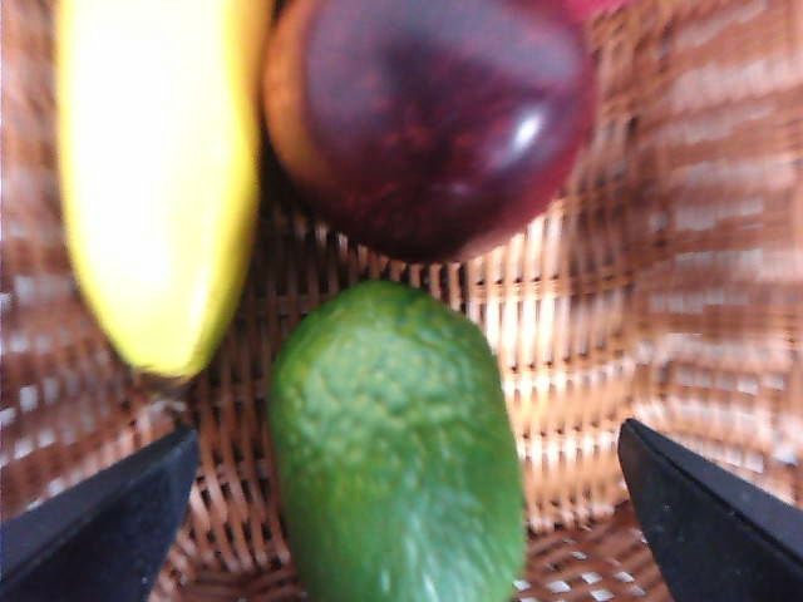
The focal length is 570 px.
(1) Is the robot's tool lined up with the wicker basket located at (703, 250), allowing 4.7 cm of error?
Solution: nope
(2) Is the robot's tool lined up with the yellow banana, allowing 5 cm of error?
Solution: nope
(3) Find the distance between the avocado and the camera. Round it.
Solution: approx. 10 cm
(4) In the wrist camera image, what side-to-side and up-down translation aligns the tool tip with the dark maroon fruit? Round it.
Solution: 0 cm to the right, 7 cm up
